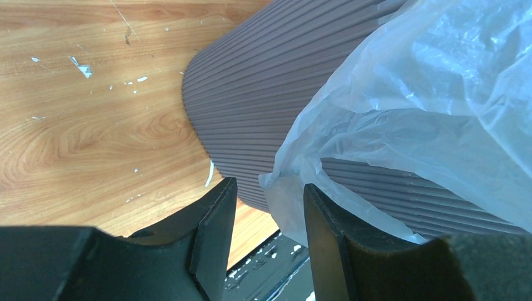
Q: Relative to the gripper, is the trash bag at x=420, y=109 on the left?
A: no
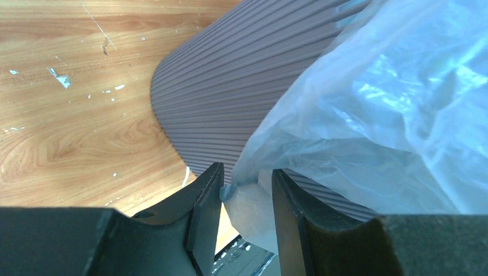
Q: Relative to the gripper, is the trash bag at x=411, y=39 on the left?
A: no
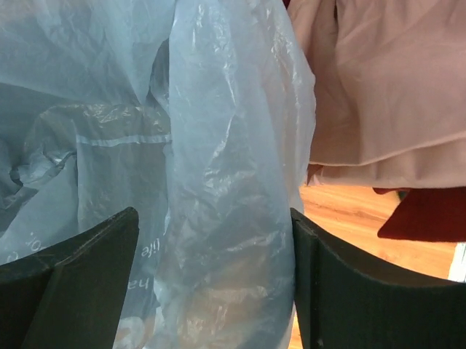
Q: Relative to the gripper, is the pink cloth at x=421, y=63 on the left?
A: no
